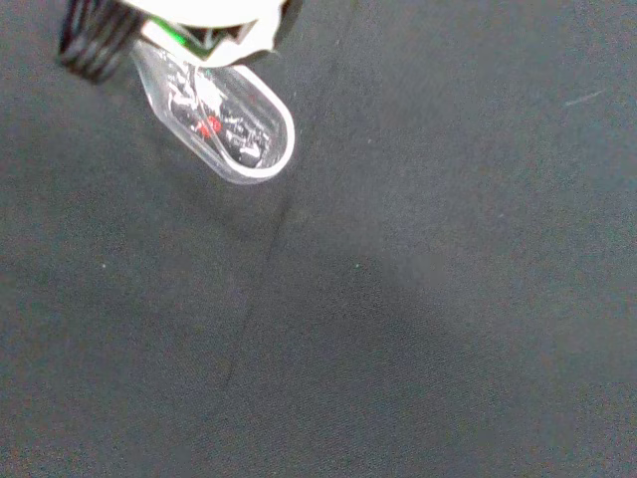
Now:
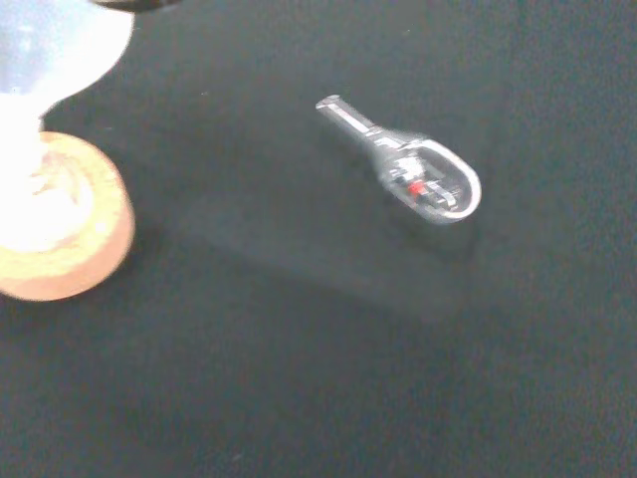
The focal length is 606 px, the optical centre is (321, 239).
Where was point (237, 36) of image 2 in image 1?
out of view
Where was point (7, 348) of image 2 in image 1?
out of view
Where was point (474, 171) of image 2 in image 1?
[297, 112]
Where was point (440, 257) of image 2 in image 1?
[230, 232]
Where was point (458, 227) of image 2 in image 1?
[263, 190]
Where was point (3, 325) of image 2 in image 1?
out of view
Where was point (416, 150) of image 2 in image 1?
[214, 71]
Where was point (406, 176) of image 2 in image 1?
[194, 106]
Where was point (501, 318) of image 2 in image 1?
[306, 326]
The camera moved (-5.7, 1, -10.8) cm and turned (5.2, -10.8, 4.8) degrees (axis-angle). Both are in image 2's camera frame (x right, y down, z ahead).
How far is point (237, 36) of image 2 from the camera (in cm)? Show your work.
In image 1: out of view, so can't triangulate
Estimated depth ~ 38.2 cm
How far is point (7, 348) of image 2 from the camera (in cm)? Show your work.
In image 1: out of view, so can't triangulate
Estimated depth ~ 29.1 cm
